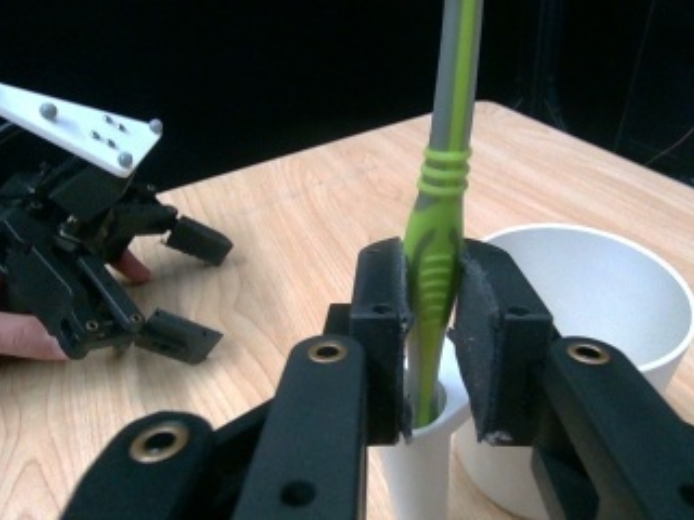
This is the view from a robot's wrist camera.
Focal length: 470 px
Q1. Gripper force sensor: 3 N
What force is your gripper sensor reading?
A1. My gripper force sensor is reading 3 N.

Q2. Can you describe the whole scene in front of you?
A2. My black gripper jaws are closed around a green and grey toothbrush-like handle, whose lower end is in a narrow white holder. A wider white cup stands to the right on a light wooden table. On the left is another black gripper with a white plate on top, and a person's fingers are visible by it.

Q3. Are the camera and the white cup at (621, 304) more than 10 cm apart? (yes/no)
A3. yes

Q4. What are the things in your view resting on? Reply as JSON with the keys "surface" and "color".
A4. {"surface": "wooden table", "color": "light brown"}

Q5. Say which is more distant from the camera: the point at (417, 456) or the green toothbrush at (434, 230).
A5. point at (417, 456)

Q6. How far off is the point at (417, 456) from the green toothbrush at (434, 230) (cm)? Number only.
A6. 6.5

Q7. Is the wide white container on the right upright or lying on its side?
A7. Upright

